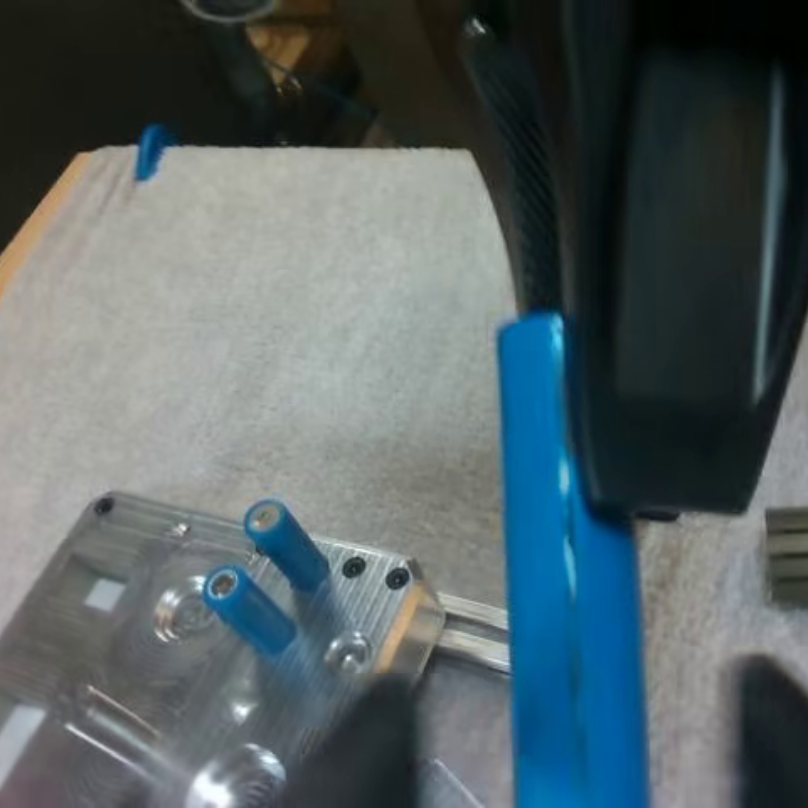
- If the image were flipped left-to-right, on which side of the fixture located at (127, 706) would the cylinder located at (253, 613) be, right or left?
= left
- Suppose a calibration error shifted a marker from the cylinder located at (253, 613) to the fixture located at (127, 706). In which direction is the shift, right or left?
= left
